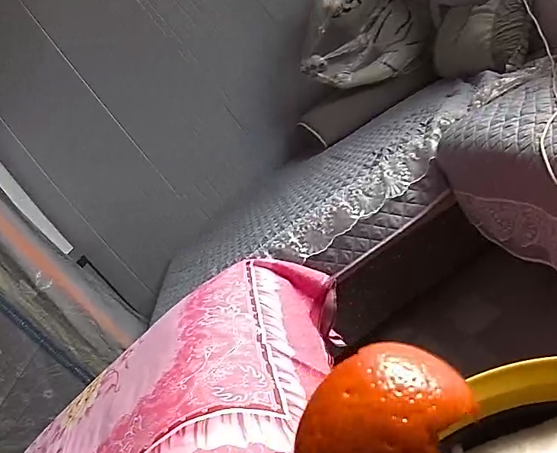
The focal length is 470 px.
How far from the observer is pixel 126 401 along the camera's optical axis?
581 mm

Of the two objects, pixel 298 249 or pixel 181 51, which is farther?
pixel 181 51

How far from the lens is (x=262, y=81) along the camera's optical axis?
2038 mm

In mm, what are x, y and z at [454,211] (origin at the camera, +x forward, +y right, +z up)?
(1167, 453, 52)

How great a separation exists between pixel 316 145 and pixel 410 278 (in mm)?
849

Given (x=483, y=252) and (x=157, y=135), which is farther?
(x=157, y=135)

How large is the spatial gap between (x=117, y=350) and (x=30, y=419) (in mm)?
523

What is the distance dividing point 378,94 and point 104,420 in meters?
1.56

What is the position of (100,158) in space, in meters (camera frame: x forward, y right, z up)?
(2.005, -0.804, 0.339)

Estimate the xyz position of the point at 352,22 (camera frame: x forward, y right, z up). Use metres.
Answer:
(1.741, 0.253, 0.832)

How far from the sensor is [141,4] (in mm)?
1891

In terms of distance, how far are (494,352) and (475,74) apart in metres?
0.94

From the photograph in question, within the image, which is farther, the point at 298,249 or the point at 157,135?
the point at 157,135

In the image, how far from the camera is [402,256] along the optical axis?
1198mm

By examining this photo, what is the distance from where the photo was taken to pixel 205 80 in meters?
2.01

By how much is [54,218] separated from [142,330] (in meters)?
0.74

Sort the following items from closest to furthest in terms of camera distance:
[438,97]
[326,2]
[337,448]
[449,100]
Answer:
[337,448] < [449,100] < [438,97] < [326,2]

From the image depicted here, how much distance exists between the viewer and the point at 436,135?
1.15 meters

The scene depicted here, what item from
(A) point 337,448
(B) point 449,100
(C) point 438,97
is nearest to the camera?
(A) point 337,448

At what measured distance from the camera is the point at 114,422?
56.2 cm

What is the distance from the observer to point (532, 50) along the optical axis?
122.6 cm

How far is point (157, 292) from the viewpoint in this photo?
84.88 inches

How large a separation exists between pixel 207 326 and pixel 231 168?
156.7 centimetres
